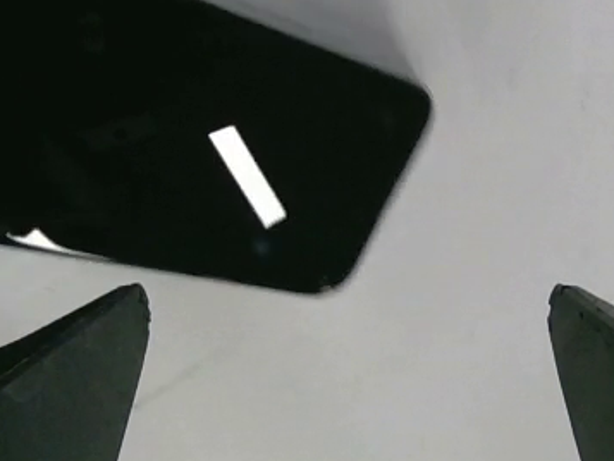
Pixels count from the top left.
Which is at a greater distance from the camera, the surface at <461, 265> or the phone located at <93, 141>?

The surface at <461, 265>.

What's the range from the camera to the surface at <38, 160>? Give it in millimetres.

~155 mm.

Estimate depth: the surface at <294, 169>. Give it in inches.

~7.1 in.

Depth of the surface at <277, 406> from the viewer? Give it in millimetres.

~238 mm.

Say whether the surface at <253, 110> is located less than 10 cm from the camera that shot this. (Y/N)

N.

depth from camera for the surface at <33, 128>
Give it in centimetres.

~15.1 cm.

